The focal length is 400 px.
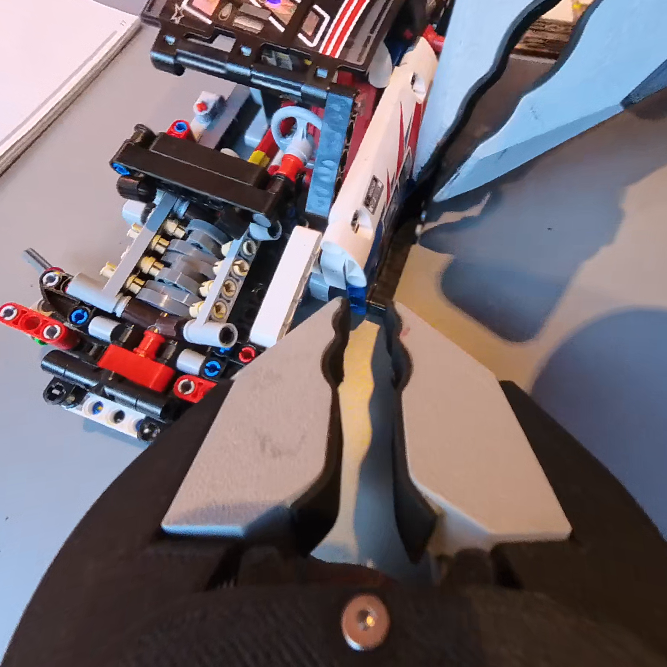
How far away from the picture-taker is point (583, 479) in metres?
0.07

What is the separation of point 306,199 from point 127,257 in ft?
0.20

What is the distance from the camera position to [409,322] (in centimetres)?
11.4

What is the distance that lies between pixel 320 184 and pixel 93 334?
3.38 inches

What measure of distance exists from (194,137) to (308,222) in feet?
0.20

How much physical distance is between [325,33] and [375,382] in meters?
0.12

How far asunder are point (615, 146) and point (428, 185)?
0.337 ft

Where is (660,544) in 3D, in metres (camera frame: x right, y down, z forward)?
(0.050, 0.033, 0.057)

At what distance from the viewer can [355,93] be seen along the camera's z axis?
0.389 ft

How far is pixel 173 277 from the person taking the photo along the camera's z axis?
0.439 feet

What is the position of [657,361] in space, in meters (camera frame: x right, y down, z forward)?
(0.136, 0.012, 0.156)

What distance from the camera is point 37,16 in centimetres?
22.3

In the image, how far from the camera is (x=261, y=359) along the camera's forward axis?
10.3 centimetres

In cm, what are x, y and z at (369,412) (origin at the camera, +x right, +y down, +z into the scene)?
(1.5, 3.1, 15.4)

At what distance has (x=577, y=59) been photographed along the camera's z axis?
11.3 centimetres

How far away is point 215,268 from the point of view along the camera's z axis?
13.7 cm

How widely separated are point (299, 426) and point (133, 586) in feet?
0.12

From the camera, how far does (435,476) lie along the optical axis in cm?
7.1
